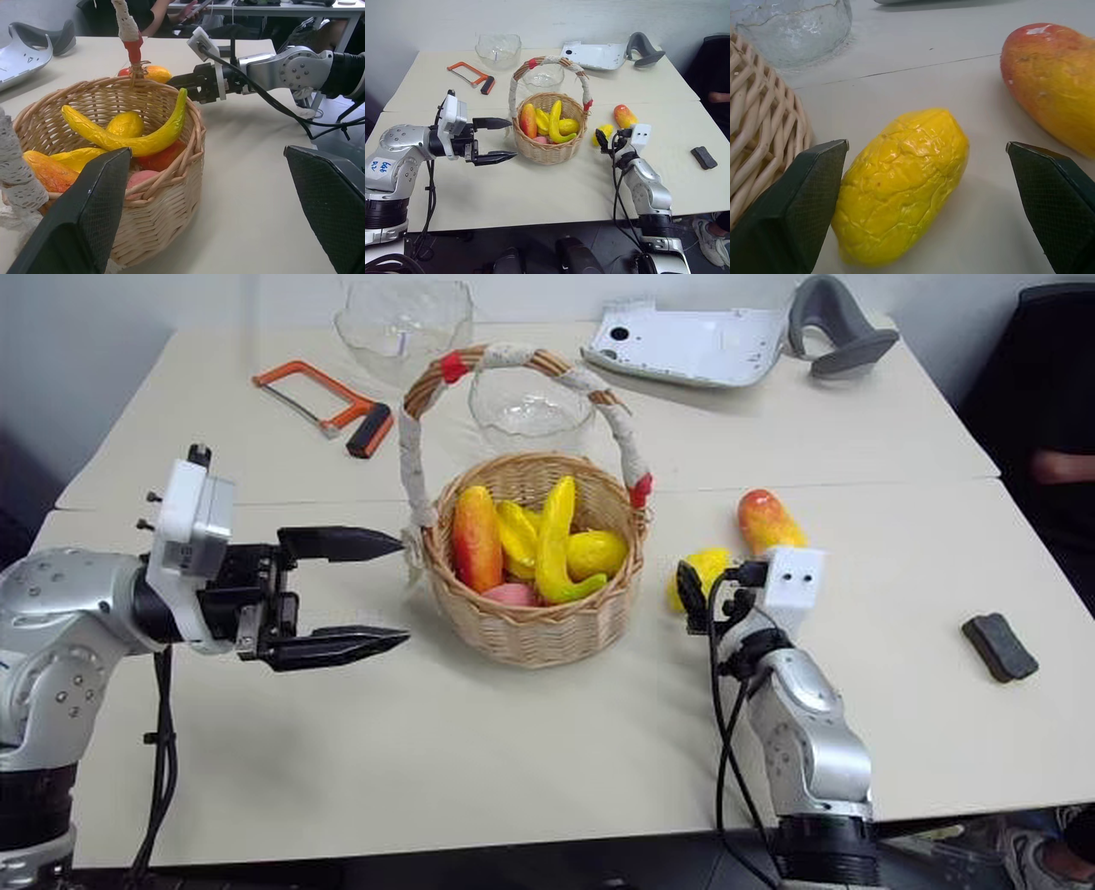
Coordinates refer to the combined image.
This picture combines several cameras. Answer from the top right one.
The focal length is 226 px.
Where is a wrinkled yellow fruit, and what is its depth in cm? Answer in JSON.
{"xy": [904, 183], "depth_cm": 8.3}
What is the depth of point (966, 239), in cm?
10.4
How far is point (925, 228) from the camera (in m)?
0.089
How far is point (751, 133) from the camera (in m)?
0.095
